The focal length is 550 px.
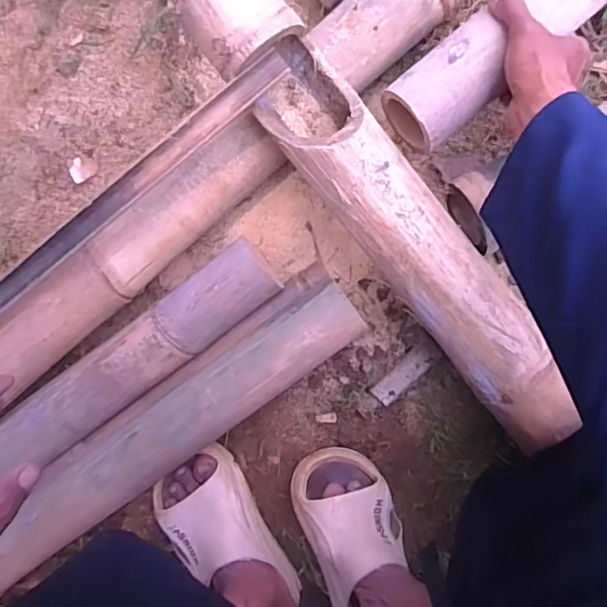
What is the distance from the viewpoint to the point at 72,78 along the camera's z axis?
665mm

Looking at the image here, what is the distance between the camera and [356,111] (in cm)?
52.0

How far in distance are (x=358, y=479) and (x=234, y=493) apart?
0.149 m

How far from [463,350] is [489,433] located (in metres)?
0.154

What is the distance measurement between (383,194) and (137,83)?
0.359 meters

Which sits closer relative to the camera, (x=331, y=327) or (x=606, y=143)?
(x=606, y=143)

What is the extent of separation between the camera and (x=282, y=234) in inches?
26.31

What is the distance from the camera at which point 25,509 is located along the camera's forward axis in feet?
2.038

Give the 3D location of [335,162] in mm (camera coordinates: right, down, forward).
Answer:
(30, -133, 512)

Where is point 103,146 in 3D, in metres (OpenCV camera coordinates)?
(-0.249, -0.195, 0.675)

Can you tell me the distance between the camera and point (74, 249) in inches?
22.30

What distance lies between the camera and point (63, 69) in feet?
2.175

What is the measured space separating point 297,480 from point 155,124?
1.528 feet

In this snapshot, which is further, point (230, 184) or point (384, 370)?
point (384, 370)

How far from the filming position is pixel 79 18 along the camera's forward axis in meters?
0.656

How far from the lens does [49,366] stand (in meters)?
0.628

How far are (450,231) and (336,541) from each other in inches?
14.33

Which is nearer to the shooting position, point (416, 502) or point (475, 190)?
point (475, 190)

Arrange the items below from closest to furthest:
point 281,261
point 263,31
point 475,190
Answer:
point 263,31 → point 475,190 → point 281,261

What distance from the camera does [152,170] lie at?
539 millimetres

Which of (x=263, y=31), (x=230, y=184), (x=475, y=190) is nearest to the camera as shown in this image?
(x=263, y=31)

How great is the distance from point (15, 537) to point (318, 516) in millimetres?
343

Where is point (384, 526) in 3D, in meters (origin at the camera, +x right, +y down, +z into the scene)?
(0.094, 0.258, 0.645)
